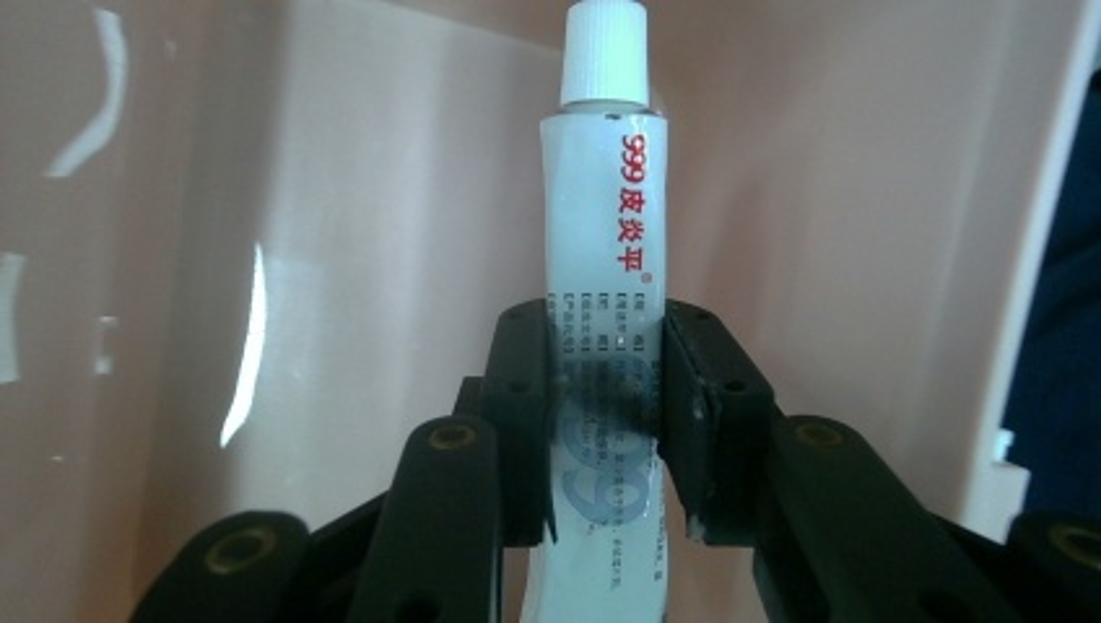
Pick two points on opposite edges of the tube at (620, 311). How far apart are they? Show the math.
True size ~ 2.0 cm
Endpoints: (549, 311), (663, 311)
Size in the image = 663 - 549 = 114 px
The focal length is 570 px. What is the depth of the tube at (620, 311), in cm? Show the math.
Distance from the camera = focal length * true size / size in the image = 570 * 2.0 / 114 = 10.0 cm
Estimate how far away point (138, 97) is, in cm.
15.4
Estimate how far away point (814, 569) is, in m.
0.057
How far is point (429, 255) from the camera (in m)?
0.180
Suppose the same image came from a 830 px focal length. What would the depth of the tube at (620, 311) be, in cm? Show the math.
Distance from the camera = focal length * true size / size in the image = 830 * 2.0 / 114 = 14.6 cm
